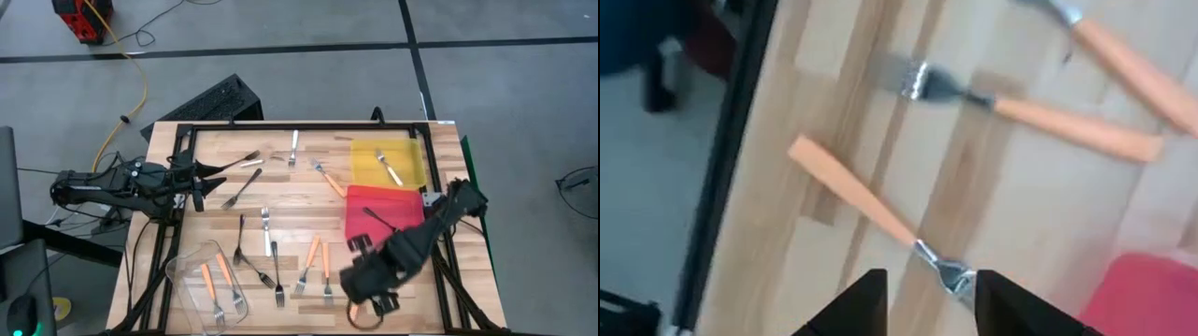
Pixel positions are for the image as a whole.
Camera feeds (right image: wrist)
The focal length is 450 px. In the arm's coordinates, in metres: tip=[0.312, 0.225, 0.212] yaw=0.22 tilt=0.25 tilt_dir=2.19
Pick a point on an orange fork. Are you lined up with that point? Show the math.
Orange fork: at (874, 215)
Going straight down, the gripper lands at: (931, 200)
Offset right in the picture ≈ -0.039 m
Offset up in the picture ≈ -0.011 m
Picture right, in the arm's axes = (cos(yaw), sin(yaw)) = (cos(0.22), sin(0.22)) = (0.976, 0.218)
Picture up, in the arm's axes = (-sin(yaw), cos(yaw)) = (-0.218, 0.976)
Move = offset right × picture right + offset up × picture up = -0.039 × (0.976, 0.218) + (-0.011) × (-0.218, 0.976) = (-0.036, -0.019) m
New position = tip + move = (0.312, 0.225) + (-0.036, -0.019) = (0.276, 0.206) m
Distance to move = √((-0.036)² + (-0.019)²) = 0.041 m
Lined up (within 0.02 m)? 0.041 ≥ 0.02, so no
